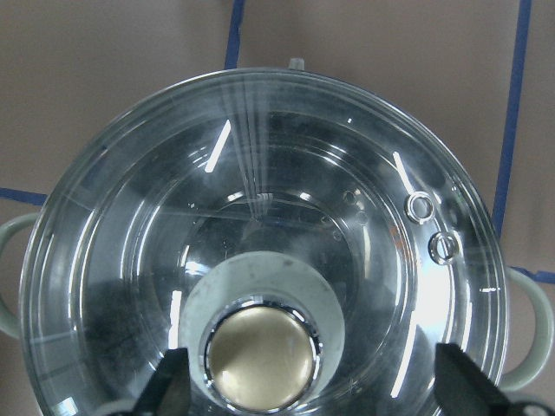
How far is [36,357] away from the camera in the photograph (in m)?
0.186

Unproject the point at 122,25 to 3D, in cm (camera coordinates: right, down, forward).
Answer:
(-13.3, -15.6, 34.3)

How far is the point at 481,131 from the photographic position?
0.344 meters

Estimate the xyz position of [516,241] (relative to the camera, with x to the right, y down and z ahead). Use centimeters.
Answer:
(20.2, 2.8, 34.3)

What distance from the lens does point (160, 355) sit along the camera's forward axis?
8.45 inches

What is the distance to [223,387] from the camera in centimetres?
13.8

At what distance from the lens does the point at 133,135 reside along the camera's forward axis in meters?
0.189

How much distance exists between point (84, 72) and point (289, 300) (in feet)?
0.985

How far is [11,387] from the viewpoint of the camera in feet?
1.117

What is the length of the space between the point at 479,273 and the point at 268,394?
0.124m

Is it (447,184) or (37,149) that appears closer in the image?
(447,184)

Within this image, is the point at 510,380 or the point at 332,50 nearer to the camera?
the point at 510,380

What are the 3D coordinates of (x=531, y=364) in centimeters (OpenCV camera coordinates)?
(13.5, 8.4, 21.5)

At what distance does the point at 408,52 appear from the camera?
344mm

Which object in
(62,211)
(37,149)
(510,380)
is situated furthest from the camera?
(37,149)

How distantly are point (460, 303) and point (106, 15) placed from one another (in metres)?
0.349

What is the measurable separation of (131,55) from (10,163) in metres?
0.138

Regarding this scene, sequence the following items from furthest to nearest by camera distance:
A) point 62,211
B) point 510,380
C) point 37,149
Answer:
point 37,149 → point 510,380 → point 62,211

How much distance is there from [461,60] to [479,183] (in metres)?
0.106

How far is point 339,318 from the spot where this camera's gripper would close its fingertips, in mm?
19

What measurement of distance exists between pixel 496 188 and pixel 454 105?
79 millimetres

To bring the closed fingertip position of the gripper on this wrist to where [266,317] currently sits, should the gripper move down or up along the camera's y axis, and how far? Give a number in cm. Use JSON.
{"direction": "up", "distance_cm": 2.0}

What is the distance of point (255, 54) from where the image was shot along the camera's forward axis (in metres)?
0.343

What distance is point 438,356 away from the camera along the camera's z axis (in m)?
0.140

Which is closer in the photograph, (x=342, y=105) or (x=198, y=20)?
(x=342, y=105)

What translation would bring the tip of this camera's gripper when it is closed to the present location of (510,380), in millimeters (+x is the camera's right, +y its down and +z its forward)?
(112, 35, 55)

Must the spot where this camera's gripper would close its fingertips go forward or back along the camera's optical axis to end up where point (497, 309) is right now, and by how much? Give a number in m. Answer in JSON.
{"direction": "forward", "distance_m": 0.040}
